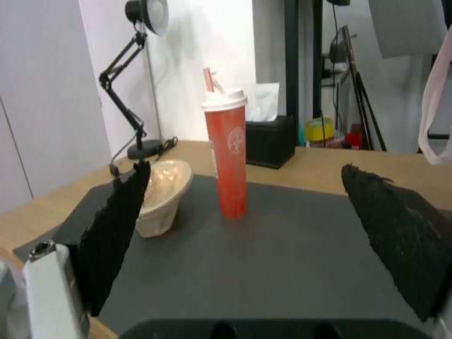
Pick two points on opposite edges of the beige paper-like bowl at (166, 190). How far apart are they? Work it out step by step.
Real span ~ 17.2 cm
Opposite edges: (154, 236), (175, 160)
Apparent span = sqrt((175 - 154)**2 + (236 - 160)**2) = 79 px
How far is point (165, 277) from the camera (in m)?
0.359
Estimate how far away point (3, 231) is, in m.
0.548
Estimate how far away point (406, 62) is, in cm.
232.1
